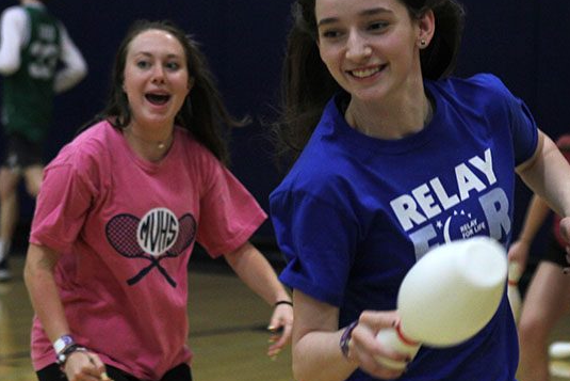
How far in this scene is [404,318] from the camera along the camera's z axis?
402 cm

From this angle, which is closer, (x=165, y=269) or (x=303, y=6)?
(x=303, y=6)

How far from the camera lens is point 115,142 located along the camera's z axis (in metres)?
7.24

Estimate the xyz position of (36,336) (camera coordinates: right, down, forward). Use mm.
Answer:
(-704, 414, 7063)

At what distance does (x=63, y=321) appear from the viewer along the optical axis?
680cm

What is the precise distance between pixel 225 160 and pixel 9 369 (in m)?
6.34

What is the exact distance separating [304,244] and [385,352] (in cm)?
59

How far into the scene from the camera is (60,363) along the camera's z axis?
6734 millimetres

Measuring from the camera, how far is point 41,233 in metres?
6.91

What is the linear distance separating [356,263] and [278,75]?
49.2 feet

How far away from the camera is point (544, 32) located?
17.8m

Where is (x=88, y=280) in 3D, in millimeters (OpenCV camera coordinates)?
(-560, 256, 7114)

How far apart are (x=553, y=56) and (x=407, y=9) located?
13.1m

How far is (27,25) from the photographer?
18.4 metres

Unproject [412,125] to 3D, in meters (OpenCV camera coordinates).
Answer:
(0.25, -0.13, 4.97)

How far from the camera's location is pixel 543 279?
10889 millimetres

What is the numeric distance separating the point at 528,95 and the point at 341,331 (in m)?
13.6

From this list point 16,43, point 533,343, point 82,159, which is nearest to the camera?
point 82,159

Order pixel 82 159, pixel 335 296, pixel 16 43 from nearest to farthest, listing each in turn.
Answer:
pixel 335 296 → pixel 82 159 → pixel 16 43

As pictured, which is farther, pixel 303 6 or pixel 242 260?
pixel 242 260

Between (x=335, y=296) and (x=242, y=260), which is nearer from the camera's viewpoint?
(x=335, y=296)

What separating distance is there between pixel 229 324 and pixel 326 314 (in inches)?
456

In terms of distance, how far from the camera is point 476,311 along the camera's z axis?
13.1 ft
